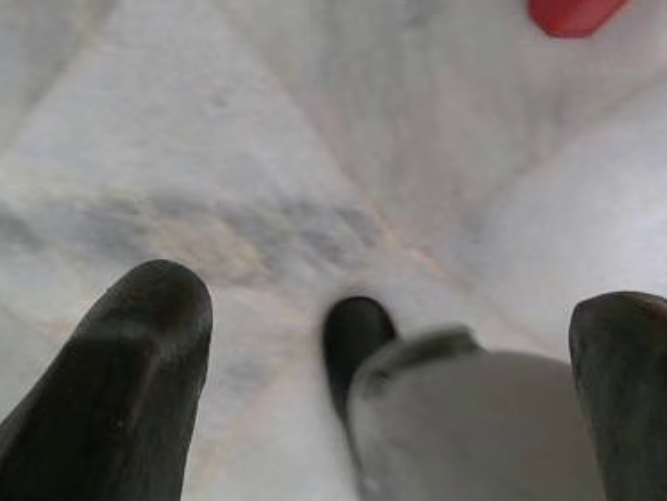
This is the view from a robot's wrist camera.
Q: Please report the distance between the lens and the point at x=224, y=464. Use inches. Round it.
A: About 25 inches from the camera.
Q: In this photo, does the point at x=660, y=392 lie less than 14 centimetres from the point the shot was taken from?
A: yes
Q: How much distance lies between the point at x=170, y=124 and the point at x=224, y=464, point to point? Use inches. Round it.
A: Around 12 inches, point to point.
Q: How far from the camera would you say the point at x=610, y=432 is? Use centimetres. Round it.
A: 9 centimetres or so.
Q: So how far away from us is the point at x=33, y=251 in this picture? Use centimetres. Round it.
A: Its depth is about 65 centimetres.
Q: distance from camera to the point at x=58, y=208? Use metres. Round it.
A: About 0.66 metres.
